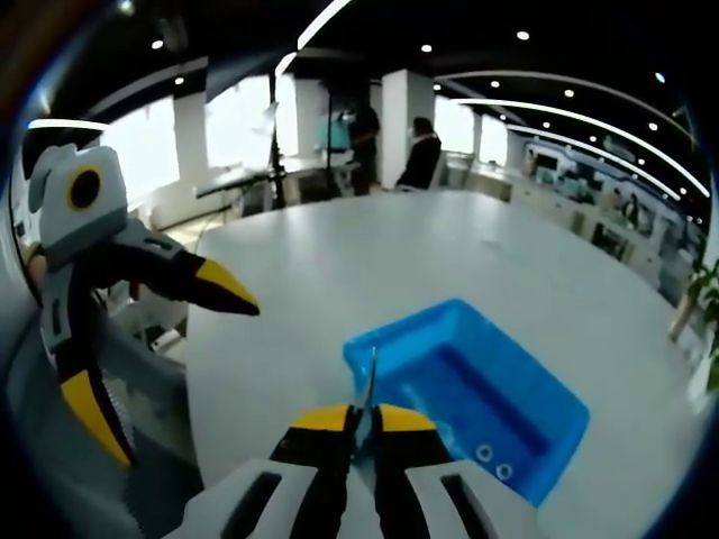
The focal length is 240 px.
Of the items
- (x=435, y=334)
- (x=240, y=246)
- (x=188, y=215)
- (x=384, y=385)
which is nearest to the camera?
(x=384, y=385)

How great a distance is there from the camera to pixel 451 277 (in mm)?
347

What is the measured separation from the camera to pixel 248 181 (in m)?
0.650

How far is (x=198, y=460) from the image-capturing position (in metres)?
0.116

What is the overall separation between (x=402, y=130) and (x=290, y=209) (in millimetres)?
3616

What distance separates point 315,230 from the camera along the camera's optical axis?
0.505 meters

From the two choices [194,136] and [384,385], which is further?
[194,136]

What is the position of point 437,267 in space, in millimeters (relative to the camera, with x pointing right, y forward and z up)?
(122, 371, 33)

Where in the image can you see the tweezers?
(367, 396)

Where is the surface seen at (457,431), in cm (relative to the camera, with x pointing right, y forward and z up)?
(7.5, 15.1, -11.2)

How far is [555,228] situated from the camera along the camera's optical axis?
66.1cm

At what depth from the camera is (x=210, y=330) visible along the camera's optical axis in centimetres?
24.2

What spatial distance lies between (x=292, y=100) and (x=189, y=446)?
450.2 cm

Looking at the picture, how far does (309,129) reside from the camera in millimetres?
3427

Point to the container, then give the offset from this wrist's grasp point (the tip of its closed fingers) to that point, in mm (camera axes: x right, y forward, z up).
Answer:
[473, 386], offset (96, 59, -27)

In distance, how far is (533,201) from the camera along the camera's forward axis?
1.916 meters

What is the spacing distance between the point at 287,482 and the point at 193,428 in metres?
0.171

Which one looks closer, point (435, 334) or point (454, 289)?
point (435, 334)

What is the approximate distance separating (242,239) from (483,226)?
0.606 m
